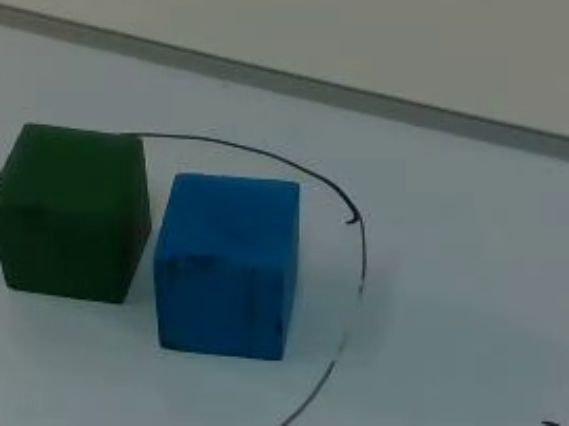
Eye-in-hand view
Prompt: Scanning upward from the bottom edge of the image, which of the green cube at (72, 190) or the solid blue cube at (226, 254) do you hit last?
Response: the green cube

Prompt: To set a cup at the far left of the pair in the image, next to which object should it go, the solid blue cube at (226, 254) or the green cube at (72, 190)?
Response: the green cube

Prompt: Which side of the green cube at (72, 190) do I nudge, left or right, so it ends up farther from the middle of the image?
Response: right

